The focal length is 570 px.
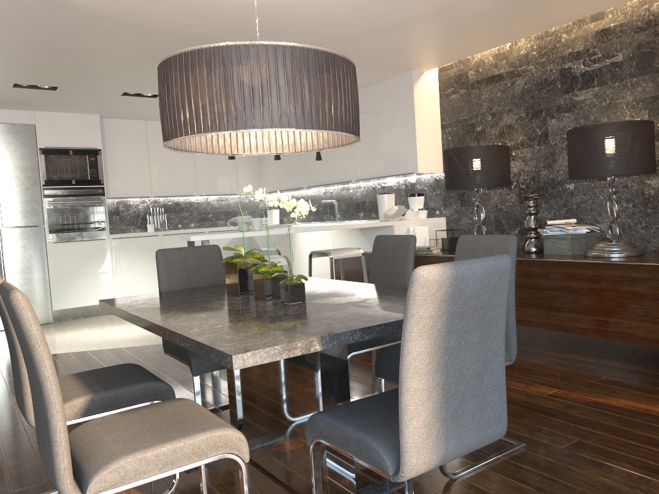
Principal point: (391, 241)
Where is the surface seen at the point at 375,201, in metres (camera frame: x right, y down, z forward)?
(-0.20, -0.49, 6.89)

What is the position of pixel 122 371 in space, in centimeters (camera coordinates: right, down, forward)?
(-114, 55, 240)

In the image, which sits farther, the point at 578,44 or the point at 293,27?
the point at 578,44

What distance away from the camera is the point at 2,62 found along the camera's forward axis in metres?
4.63

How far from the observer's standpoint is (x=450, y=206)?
591 cm

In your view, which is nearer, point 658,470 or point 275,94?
point 275,94

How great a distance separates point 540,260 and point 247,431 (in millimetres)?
2508

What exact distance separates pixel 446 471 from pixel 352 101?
1.53 meters

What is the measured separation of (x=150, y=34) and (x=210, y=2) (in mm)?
824

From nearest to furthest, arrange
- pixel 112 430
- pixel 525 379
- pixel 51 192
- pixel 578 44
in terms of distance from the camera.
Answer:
pixel 112 430 < pixel 525 379 < pixel 578 44 < pixel 51 192

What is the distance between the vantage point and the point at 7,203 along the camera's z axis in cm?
643

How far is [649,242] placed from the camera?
4273 millimetres

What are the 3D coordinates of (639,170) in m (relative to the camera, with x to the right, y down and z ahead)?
(1.68, -0.48, 3.84)

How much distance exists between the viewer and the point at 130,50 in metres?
4.52

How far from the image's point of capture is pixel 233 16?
12.8 feet

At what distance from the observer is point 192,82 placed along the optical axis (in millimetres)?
2010

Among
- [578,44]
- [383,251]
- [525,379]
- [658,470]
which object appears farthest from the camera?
[578,44]

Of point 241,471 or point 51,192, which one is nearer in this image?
point 241,471

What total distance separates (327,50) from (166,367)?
10.4 ft

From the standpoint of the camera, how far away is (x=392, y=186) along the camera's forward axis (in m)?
6.60

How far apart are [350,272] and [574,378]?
10.4 feet

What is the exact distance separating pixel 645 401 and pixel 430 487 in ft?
4.80

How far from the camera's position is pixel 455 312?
1485 mm
